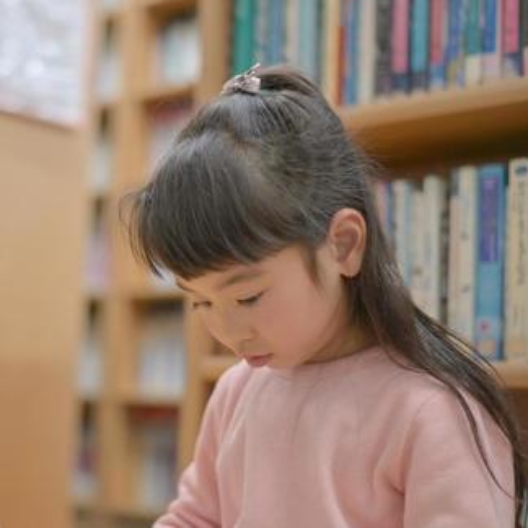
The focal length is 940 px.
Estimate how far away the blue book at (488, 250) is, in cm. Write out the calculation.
Edge pixels: (491, 164), (488, 358)
Real size ≈ 21.5 cm
Apparent size = √((491 - 488)² + (358 - 164)²) = 194 px
Depth = focal length × real size / apparent size = 940 × 21.5 / 194 = 104.2 cm
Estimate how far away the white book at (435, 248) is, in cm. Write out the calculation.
Edge pixels: (435, 175), (435, 319)
Real size ≈ 16.8 cm
Apparent size = 319 - 175 = 144 px
Depth = focal length × real size / apparent size = 940 × 16.8 / 144 = 109.7 cm
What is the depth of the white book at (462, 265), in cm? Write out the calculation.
Edge pixels: (465, 166), (461, 337)
Real size ≈ 19.3 cm
Apparent size = √((465 - 461)² + (337 - 166)²) = 171 px
Depth = focal length × real size / apparent size = 940 × 19.3 / 171 = 106.1 cm
